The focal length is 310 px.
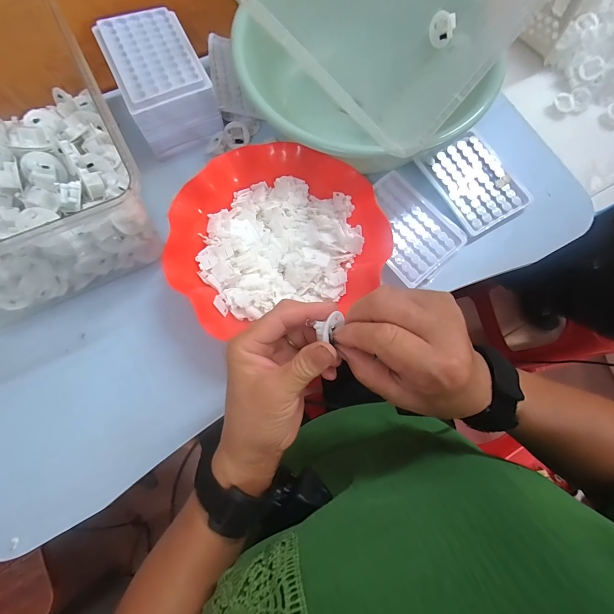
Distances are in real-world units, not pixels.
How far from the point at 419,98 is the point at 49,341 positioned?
0.528m

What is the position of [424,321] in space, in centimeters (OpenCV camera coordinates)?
(6.9, 0.9, 18.3)

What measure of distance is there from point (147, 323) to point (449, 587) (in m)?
0.362

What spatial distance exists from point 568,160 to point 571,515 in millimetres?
551

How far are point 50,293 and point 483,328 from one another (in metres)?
1.089

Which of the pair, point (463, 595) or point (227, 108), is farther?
point (227, 108)

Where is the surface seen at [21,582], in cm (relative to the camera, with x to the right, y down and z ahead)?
(-39.0, 37.6, 42.5)

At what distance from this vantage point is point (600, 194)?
47.3cm

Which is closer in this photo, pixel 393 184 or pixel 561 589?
pixel 561 589

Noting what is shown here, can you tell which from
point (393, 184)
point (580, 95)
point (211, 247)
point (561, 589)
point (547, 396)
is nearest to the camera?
point (561, 589)

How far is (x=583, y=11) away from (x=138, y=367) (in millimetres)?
829

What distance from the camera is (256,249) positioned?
0.352 m

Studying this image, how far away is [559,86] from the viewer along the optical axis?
0.500 meters

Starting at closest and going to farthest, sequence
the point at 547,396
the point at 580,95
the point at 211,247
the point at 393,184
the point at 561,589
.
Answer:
the point at 561,589, the point at 547,396, the point at 211,247, the point at 393,184, the point at 580,95

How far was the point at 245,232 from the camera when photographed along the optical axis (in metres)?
0.348

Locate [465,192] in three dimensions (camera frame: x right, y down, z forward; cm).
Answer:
(20.0, -14.4, 39.3)

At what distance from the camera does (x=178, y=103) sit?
14.07 inches

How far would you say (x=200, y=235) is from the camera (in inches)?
13.45

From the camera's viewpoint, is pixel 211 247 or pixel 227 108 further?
pixel 227 108

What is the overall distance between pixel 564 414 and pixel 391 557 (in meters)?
0.175

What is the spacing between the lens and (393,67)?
1.295 ft

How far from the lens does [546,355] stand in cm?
79.2

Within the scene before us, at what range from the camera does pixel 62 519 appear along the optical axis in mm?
297
